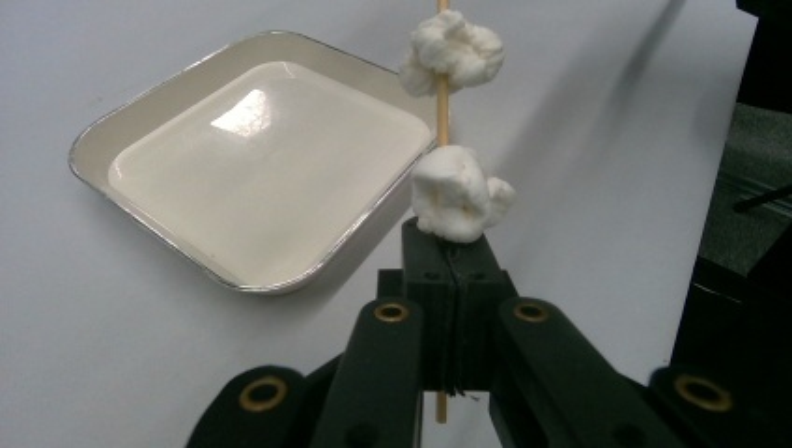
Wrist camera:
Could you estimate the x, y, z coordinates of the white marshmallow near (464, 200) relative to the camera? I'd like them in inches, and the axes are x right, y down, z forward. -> (0.6, -0.2, 3.6)
